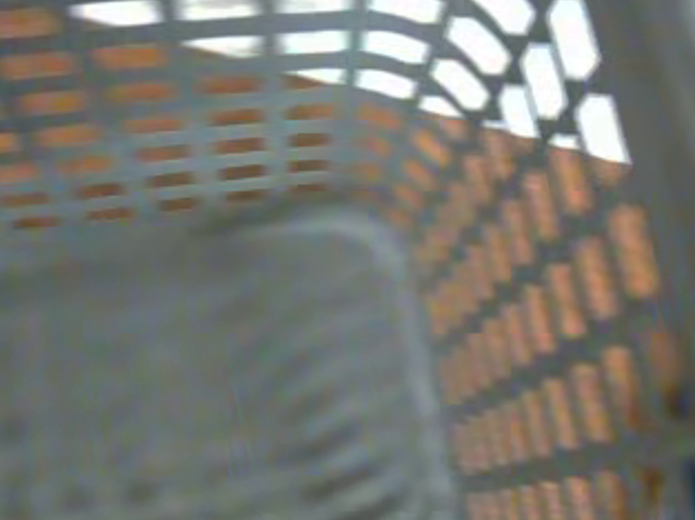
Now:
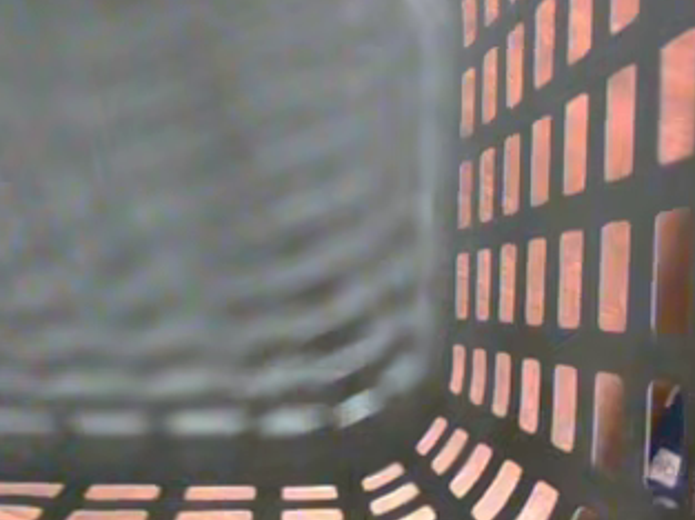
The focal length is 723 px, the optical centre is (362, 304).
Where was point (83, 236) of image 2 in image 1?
[176, 464]
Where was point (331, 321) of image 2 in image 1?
[375, 497]
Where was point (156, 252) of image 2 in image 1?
[234, 466]
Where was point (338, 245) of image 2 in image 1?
[371, 437]
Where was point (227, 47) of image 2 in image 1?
[266, 307]
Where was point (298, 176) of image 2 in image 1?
[332, 391]
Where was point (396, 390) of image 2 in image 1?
out of view
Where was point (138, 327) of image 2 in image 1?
out of view
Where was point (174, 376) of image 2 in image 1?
out of view
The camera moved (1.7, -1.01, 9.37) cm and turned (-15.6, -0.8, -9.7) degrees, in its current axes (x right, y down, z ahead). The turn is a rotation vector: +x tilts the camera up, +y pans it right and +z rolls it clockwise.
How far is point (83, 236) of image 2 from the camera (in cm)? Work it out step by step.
In image 1: (176, 464)
Lens distortion: small
With the camera's turn undone = (176, 464) rotated by (15.6, 0.8, 9.7) degrees = (182, 233)
Shift in x = 182 − 83 = 99 px
Pixels from centre = 182 − 362 = -180 px
Depth = (focal length × move right − pixels from centre × move ahead) ÷ shift = (723 × 1.7 − (-180) × 9.37) ÷ 99 = (1229.1 − (-1686.6)) ÷ 99 = 2915.7 ÷ 99 = 29.5 cm
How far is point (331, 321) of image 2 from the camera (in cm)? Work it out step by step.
In image 1: (375, 497)
Lens distortion: small
With the camera's turn undone = (375, 497) rotated by (15.6, 0.8, 9.7) degrees = (369, 297)
Shift in x = 369 − 331 = 38 px
Pixels from centre = 369 − 362 = 7 px
Depth = (focal length × move right − pixels from centre × move ahead) ÷ shift = (723 × 1.7 − 7 × 9.37) ÷ 38 = (1229.1 − 65.59) ÷ 38 = 1163.51 ÷ 38 = 30.6 cm
